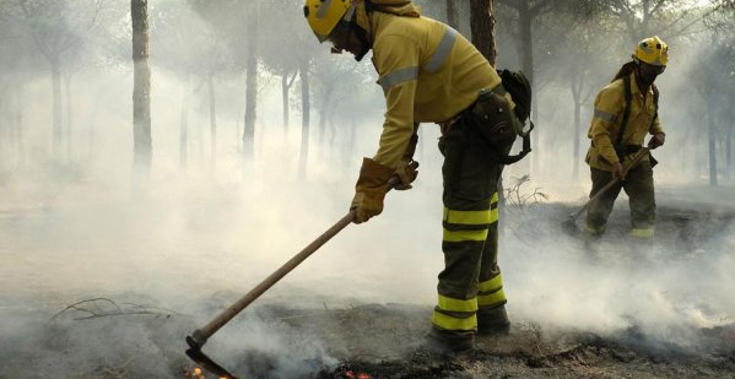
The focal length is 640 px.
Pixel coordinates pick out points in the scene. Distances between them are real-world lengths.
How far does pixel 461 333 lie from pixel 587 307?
1.35 m

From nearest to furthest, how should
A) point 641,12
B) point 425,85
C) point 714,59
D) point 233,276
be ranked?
1. point 425,85
2. point 233,276
3. point 641,12
4. point 714,59

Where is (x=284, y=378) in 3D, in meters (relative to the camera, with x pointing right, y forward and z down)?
(-0.39, 3.06, 0.89)

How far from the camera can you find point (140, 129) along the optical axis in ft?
36.3

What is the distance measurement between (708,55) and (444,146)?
91.9ft

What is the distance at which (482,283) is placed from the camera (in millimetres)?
3920

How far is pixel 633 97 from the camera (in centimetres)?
555

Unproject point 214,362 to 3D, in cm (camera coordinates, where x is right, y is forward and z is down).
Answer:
(-68, 286, 76)

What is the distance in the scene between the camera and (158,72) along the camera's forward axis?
29.9m

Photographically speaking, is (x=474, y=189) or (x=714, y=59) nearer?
(x=474, y=189)

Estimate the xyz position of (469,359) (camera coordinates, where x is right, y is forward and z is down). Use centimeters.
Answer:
(54, 343, 91)

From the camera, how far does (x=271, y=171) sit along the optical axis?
2810cm

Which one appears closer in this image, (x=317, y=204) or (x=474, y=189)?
(x=474, y=189)

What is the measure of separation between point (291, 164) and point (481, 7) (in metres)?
29.0

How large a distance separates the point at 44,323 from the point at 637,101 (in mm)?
4827

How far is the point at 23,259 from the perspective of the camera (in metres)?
6.42

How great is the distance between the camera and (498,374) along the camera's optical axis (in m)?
3.22

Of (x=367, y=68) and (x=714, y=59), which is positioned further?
(x=367, y=68)

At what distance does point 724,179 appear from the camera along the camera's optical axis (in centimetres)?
4041

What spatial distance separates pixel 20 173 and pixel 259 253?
18919 millimetres

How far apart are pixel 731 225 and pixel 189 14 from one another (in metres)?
22.9

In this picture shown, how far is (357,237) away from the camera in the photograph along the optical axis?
8.71 m

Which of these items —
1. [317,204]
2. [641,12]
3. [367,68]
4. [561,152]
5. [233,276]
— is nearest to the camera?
[233,276]
